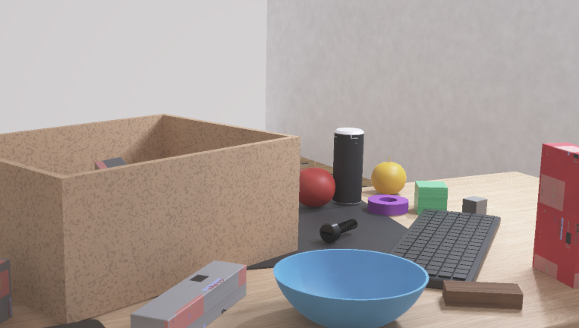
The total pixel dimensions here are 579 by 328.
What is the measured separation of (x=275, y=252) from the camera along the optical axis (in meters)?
1.208

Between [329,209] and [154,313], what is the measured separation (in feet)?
2.089

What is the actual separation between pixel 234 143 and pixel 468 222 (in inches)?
15.76

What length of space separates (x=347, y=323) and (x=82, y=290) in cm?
30.4

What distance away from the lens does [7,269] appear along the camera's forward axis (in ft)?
3.155

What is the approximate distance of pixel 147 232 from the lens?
102.2 cm

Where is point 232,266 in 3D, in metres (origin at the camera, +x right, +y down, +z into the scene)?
(-0.071, 0.127, 1.049)

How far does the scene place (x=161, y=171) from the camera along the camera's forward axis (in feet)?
3.358

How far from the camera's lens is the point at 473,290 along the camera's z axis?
3.417ft

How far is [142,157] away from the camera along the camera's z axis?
137.0cm

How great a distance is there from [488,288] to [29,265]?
21.96 inches

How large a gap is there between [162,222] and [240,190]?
0.453 ft

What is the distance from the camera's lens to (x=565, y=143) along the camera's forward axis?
116.4cm

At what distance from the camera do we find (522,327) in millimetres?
981

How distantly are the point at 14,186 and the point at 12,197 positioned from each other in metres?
0.015

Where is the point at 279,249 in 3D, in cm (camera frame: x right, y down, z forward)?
(-1.4, 12.3, 121.5)

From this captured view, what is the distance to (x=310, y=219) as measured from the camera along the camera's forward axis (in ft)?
4.635

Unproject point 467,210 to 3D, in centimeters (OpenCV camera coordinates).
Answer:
(30.4, 8.0, 144.2)
